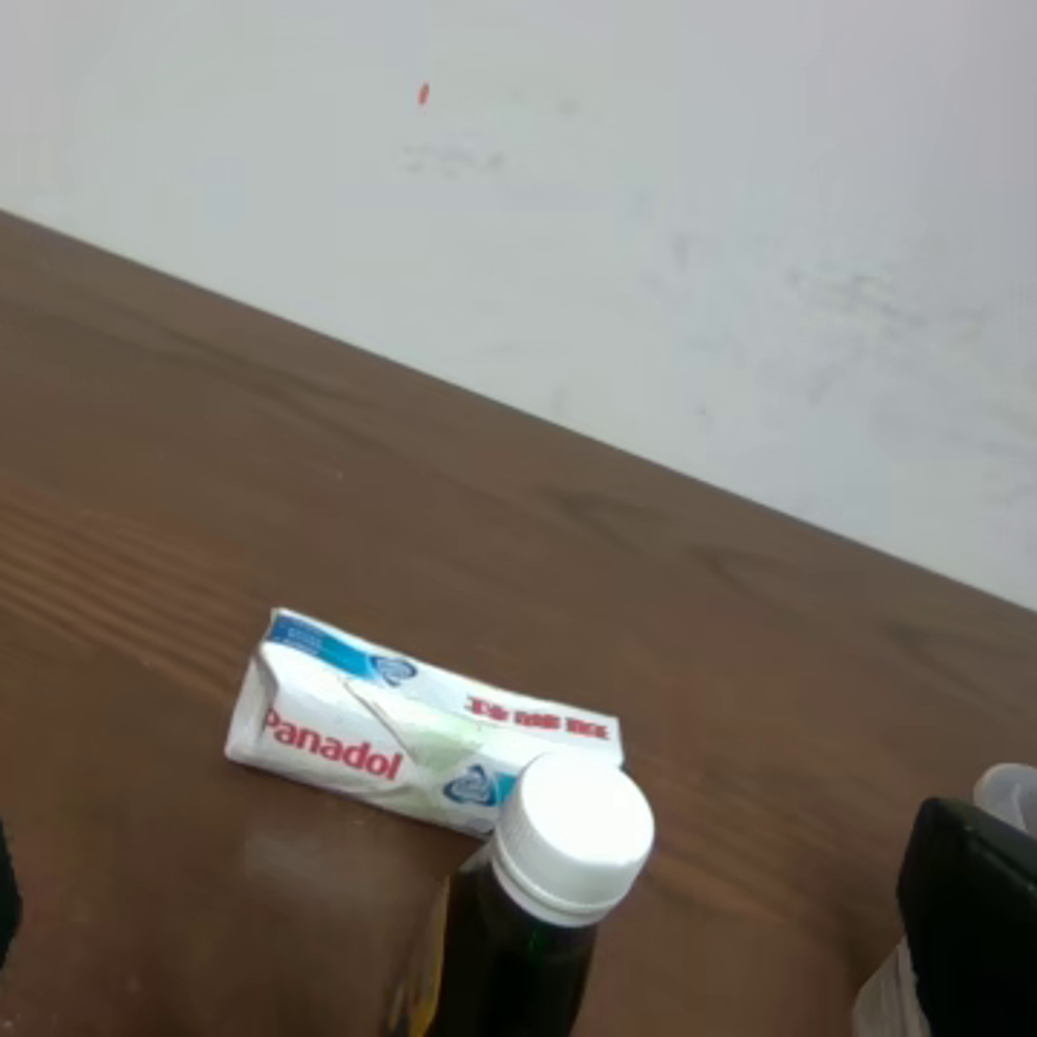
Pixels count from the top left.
1. Give me the width of the white cap, please.
3 centimeters
2. What's the camera depth reading for the white cap?
18 centimeters
